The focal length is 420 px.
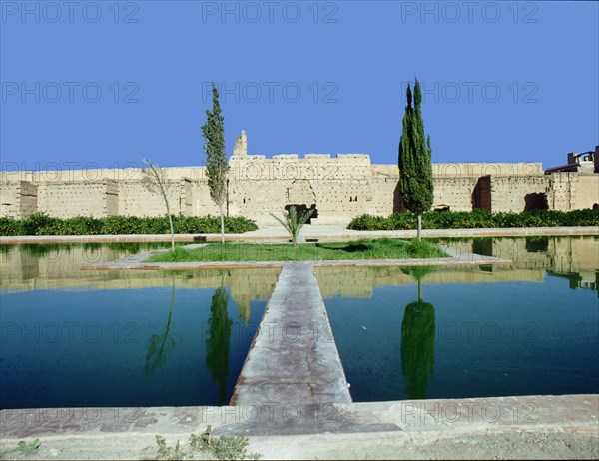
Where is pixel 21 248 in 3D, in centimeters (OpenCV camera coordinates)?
(-1052, 68, 1591)

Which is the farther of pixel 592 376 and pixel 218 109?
pixel 218 109

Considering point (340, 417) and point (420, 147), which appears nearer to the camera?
point (340, 417)

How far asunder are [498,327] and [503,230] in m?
16.0

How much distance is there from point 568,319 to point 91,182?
26761 mm

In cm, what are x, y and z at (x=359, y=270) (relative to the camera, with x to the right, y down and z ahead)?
(131, 87, 916)

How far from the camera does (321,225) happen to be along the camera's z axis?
26.4 meters

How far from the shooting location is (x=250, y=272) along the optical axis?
30.1ft

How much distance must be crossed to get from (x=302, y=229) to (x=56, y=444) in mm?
20648

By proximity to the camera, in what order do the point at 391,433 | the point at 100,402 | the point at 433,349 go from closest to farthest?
the point at 391,433, the point at 100,402, the point at 433,349

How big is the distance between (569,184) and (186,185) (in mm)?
24055

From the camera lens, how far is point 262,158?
88.1 ft

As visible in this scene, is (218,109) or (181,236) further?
(181,236)

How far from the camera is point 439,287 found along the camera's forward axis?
702 cm

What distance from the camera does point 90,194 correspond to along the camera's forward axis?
26109 millimetres

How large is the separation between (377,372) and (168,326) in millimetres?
2618

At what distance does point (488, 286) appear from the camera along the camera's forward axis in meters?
7.09

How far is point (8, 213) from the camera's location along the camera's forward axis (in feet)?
82.5

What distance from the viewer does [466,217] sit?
71.5 ft

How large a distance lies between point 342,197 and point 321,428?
83.1 ft

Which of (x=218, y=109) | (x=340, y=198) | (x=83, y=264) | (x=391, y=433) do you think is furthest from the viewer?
(x=340, y=198)

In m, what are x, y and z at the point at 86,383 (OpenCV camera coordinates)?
(-1.68, 1.20, 3.32)

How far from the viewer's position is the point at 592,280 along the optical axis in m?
7.55
